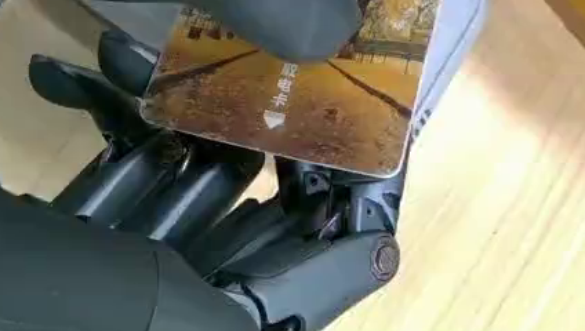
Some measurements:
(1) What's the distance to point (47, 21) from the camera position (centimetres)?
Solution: 21.1cm
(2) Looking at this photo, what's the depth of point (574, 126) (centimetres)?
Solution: 26.2cm
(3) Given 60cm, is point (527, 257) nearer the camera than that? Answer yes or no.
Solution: yes
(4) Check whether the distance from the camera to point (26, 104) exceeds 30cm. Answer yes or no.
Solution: no
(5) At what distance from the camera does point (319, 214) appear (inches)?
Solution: 5.1in
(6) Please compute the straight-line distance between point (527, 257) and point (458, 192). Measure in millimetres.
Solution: 45mm
